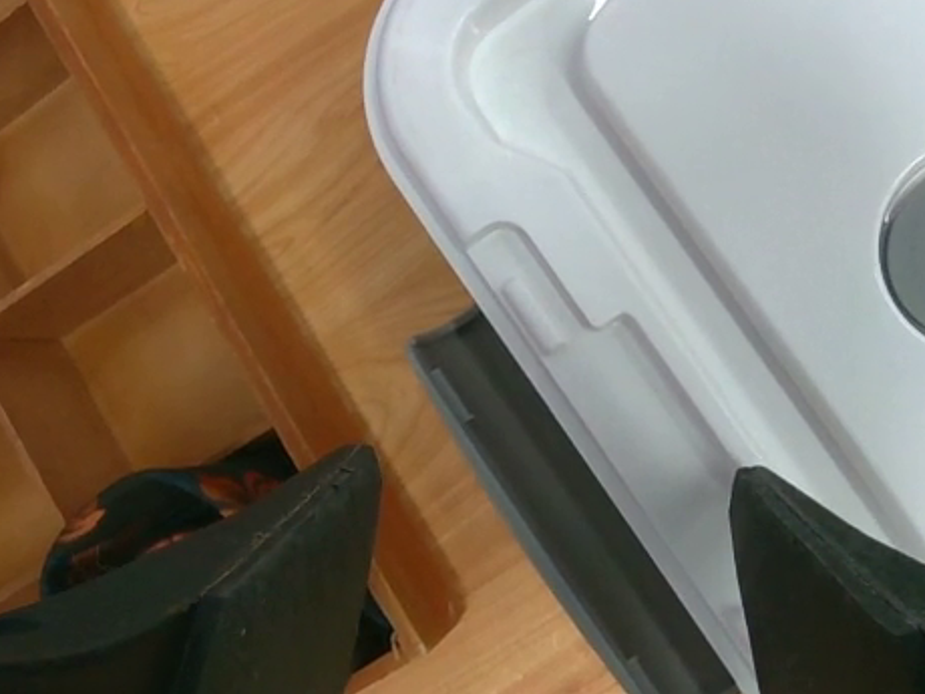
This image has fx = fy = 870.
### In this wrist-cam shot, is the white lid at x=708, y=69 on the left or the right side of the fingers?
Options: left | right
right

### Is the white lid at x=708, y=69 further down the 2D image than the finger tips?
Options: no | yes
no

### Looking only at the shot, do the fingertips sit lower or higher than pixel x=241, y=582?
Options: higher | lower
higher

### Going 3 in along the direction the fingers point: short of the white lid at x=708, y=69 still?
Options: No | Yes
No

